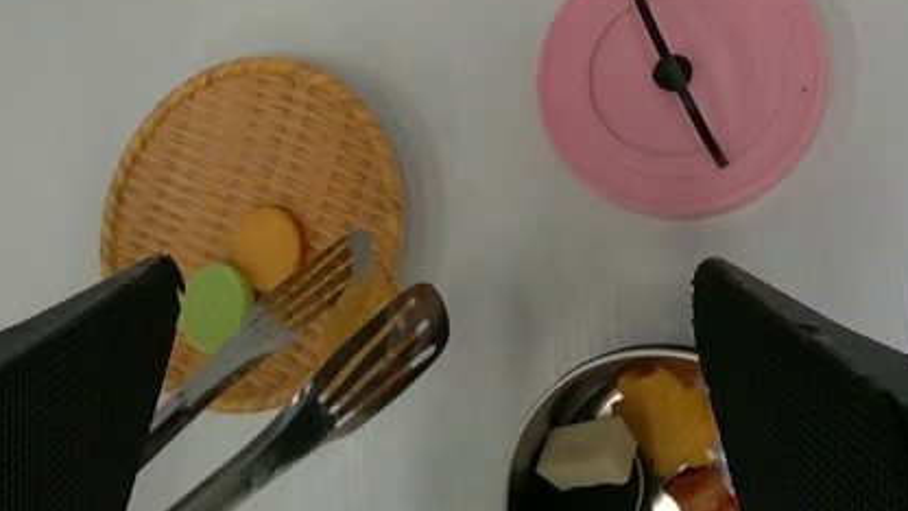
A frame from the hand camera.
Operator: When listing objects in order starting from the image's left edge, does the pink lid come after or before the gripper?
Robot: After
Operator: Should the camera pan right to bring the pink lid to the centre of the shot?
Robot: Yes
